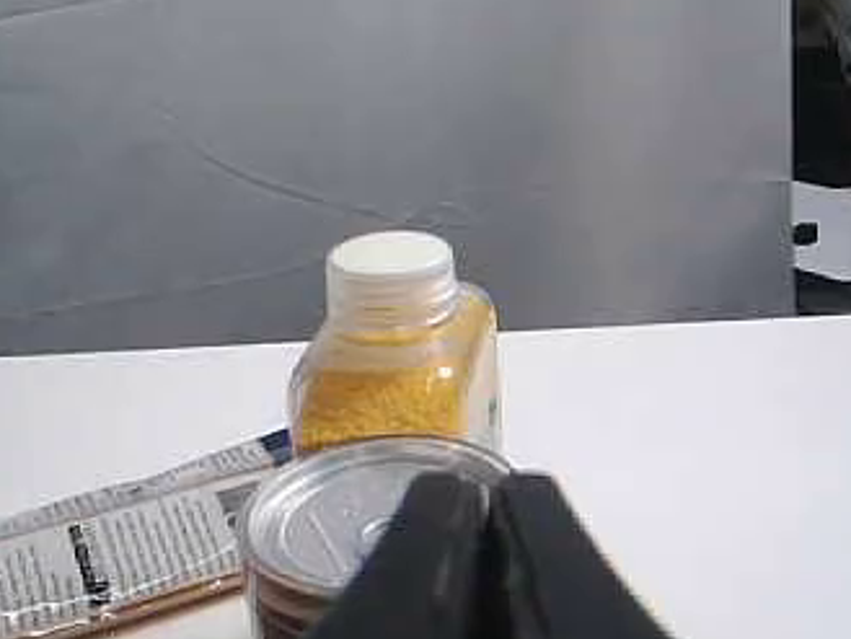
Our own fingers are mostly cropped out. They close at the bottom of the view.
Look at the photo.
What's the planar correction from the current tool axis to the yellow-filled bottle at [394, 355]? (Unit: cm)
Left: 2.0 cm, down: 8.3 cm.
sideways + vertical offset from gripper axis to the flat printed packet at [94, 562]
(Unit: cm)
Left: 13.9 cm, down: 19.9 cm.
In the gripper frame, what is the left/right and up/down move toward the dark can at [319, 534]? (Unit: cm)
Left: 3.6 cm, down: 9.8 cm.
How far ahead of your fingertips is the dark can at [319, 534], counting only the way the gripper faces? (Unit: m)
Roughly 0.175 m.
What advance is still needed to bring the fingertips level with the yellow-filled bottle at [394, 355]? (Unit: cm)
Roughly 25.0 cm.
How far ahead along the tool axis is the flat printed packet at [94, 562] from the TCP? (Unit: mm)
Roughly 319 mm.
